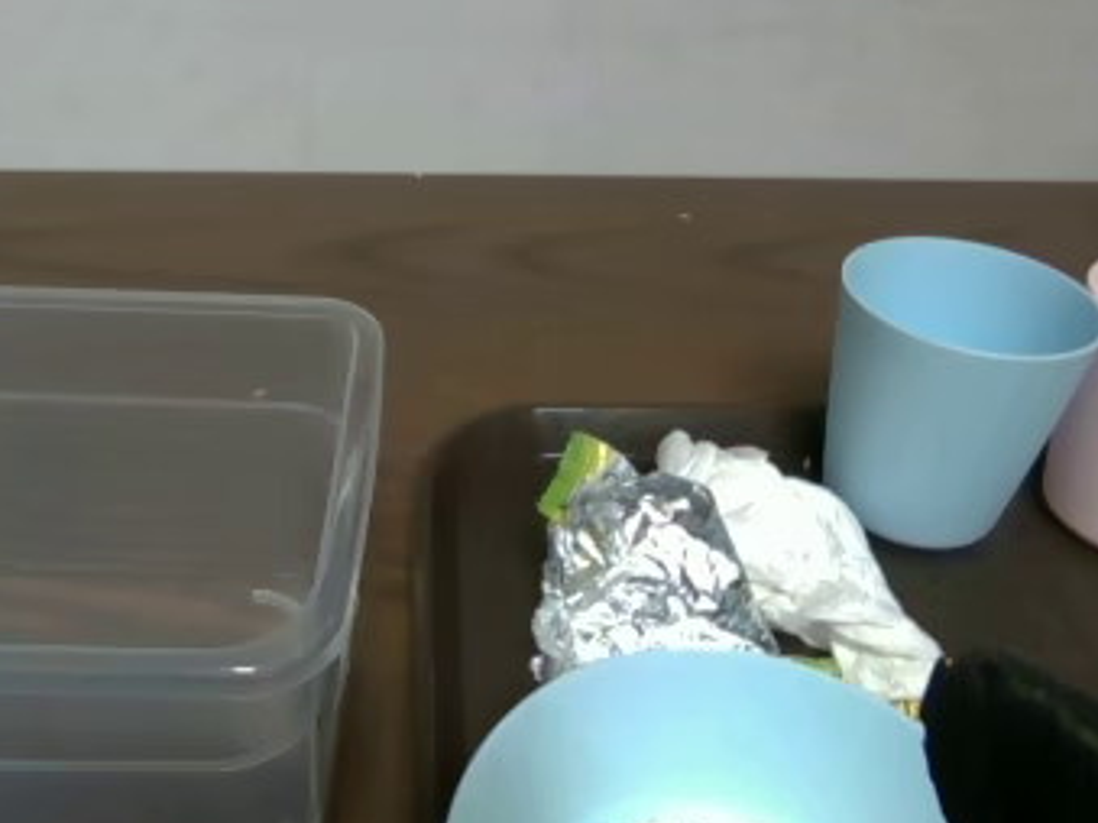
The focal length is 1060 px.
Suppose each object is pasted where the other one was. Is the cup now to the left or right of the foil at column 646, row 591?
A. right
B. left
=> B.
After flipping this image so left swaps with right, is the cup on the left or right?
A. left
B. right
=> A.
A scanner reads this picture one horizontal line at a time, beginning with the bottom line. Which of the foil or the cup does it reach first?
A. the cup
B. the foil
=> B.
If this image loads line by line from the bottom up, which of the foil or the cup appears on screen first?
A. the foil
B. the cup
=> A.
